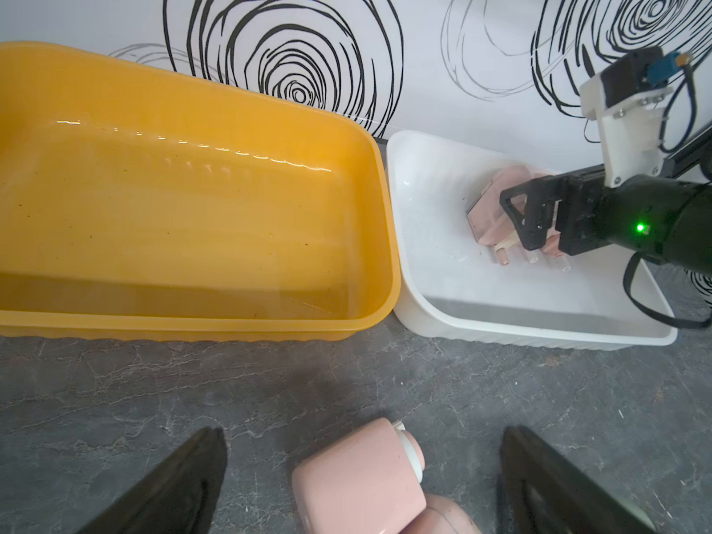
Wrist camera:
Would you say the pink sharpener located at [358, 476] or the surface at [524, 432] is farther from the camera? The pink sharpener located at [358, 476].
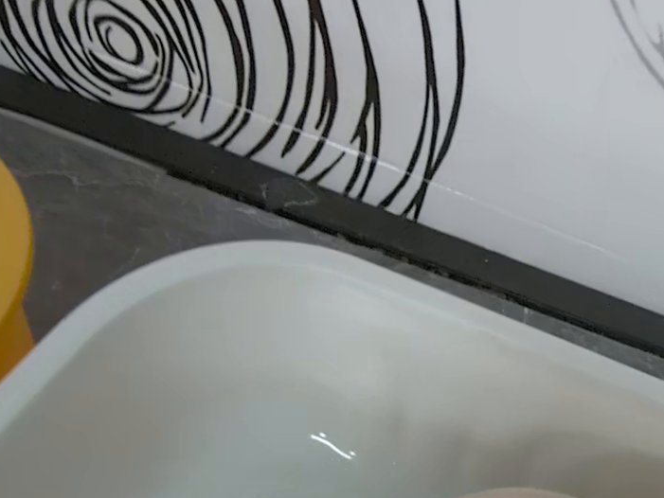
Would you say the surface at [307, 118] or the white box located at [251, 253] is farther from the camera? The surface at [307, 118].
